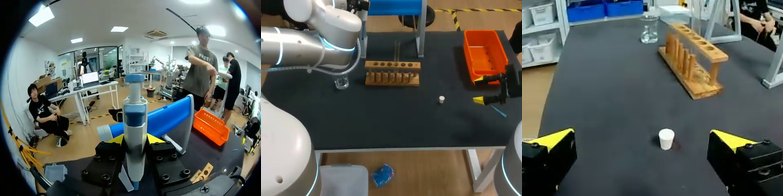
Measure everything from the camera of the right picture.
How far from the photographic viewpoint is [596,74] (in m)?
0.446

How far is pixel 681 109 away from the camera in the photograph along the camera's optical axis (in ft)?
1.124

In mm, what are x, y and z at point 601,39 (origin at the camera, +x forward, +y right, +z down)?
(646, -186, -210)

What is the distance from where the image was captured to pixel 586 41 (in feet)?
2.101

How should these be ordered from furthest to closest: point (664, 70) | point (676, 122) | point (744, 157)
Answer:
point (664, 70), point (676, 122), point (744, 157)

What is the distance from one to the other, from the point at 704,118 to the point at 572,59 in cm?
41.4

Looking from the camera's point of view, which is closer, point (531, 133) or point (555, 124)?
point (555, 124)

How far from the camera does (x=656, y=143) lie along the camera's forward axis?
0.926ft

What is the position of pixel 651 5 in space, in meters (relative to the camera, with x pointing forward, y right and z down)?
(2.431, -0.004, -1.295)

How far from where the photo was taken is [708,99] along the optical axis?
36.3cm

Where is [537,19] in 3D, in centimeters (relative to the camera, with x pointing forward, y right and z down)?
(170.4, -131.0, -84.8)

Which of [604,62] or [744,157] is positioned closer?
[744,157]

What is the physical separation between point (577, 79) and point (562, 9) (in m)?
1.720

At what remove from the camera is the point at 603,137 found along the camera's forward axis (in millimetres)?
288

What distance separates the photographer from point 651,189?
22.0 cm

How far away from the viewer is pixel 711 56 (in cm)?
32.7

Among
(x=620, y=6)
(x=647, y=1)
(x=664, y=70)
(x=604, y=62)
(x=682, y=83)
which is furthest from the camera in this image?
(x=647, y=1)

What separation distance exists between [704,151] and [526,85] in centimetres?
206.4

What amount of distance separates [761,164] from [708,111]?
0.876 ft

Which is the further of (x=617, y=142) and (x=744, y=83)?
(x=744, y=83)

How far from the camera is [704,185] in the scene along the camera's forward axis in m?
0.220

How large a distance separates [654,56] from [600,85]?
0.190 m

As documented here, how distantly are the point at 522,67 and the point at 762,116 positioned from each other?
2.428 metres
